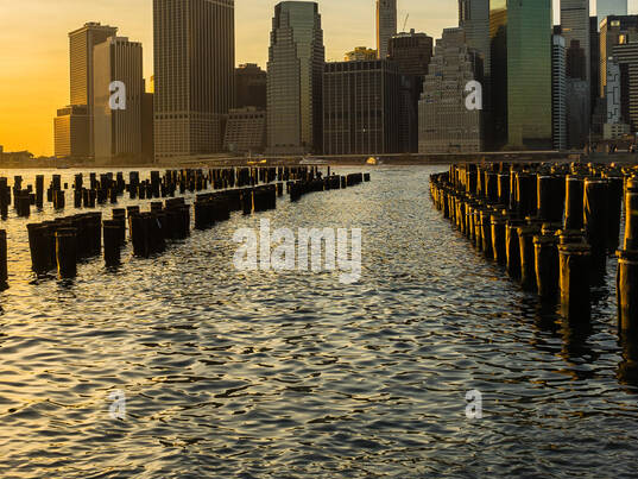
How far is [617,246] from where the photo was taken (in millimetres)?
35610

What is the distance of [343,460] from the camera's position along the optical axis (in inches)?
431

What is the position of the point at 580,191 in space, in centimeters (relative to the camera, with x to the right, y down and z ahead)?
(872, -156, 3249)

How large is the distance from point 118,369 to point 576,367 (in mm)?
7625

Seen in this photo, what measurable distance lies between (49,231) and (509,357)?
1912 centimetres

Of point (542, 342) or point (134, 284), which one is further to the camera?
point (134, 284)

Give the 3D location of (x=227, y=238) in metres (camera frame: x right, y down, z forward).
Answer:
(-4.13, -0.03, 43.37)

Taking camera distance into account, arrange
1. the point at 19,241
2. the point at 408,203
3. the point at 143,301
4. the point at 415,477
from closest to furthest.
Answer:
the point at 415,477
the point at 143,301
the point at 19,241
the point at 408,203

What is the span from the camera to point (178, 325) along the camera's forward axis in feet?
67.8

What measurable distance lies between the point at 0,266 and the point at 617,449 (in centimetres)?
1910

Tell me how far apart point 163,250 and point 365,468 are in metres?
27.6

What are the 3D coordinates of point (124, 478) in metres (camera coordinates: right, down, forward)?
(-2.15, 2.63, 10.39)

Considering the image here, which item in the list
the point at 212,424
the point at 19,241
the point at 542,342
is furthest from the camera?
the point at 19,241

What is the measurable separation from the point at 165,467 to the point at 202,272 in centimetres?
1987

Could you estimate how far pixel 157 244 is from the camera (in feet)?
119

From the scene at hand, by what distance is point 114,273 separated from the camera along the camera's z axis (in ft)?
99.1

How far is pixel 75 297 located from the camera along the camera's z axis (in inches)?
987

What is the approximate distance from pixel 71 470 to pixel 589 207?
22490 mm

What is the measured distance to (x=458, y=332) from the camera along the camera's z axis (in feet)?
63.0

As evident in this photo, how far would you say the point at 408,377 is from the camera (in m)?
15.3

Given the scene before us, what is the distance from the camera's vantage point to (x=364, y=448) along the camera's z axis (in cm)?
1141

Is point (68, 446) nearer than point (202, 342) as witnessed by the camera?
Yes

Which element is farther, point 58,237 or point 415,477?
point 58,237
